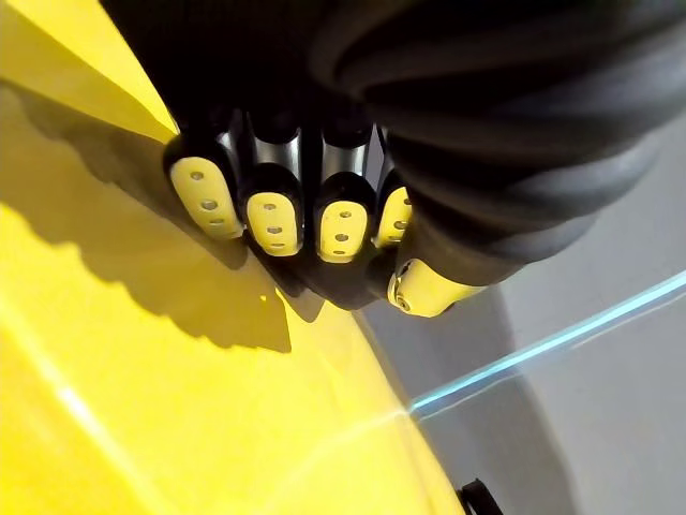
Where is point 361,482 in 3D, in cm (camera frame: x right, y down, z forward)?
(0.5, 8.3, 12.6)

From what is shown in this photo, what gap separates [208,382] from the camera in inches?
2.89

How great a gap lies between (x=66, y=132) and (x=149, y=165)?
0.88 inches

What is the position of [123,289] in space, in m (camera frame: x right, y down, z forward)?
(-0.046, 0.004, 0.066)

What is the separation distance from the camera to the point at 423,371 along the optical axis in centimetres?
84.0

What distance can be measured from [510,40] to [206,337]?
83 millimetres

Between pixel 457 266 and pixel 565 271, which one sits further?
pixel 565 271

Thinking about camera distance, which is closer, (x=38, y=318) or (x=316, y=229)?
(x=38, y=318)

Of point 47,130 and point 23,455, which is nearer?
point 23,455

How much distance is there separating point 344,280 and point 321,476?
6.8cm

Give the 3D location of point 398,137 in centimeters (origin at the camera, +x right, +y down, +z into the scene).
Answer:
(0.9, -2.5, 6.2)

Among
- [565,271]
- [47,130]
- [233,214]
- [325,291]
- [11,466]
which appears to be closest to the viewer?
[11,466]

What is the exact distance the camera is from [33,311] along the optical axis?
4.8 cm

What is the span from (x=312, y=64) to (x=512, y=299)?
876 mm

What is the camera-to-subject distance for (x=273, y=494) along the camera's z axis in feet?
0.23

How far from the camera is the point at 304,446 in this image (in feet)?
0.33

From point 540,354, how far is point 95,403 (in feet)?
3.26

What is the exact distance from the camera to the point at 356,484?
11.8 centimetres

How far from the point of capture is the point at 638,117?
0.139ft

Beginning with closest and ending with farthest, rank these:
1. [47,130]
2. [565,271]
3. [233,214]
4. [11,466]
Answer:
[11,466] → [47,130] → [233,214] → [565,271]

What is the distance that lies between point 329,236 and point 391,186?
0.084ft

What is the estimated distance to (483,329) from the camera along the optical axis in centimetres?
82.9

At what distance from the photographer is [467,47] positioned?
0.140 ft
